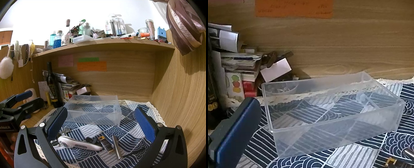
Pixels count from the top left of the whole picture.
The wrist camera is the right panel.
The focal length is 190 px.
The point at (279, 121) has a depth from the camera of 411 millimeters.
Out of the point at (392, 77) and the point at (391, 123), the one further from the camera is the point at (392, 77).
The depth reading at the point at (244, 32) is 475 millimeters.
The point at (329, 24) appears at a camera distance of 495 millimeters.
